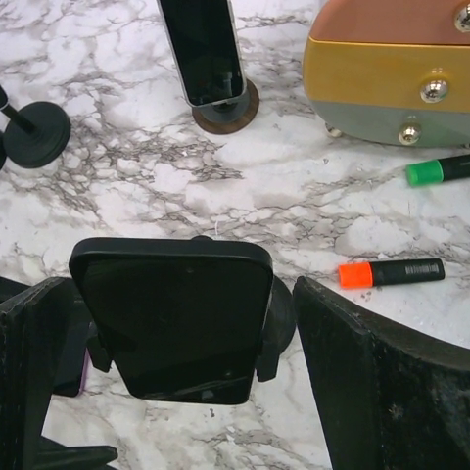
**Which of the black phone at [177, 307] or the orange-capped black marker at [408, 271] is nearest the gripper's fingertips?**
the black phone

**The green-capped black marker at [434, 171], left of the hand or right of it?**
right

**Robot self-check: advance 40 cm in gripper direction; still short of the green-capped black marker at [434, 171]? Answer yes or no.**
no

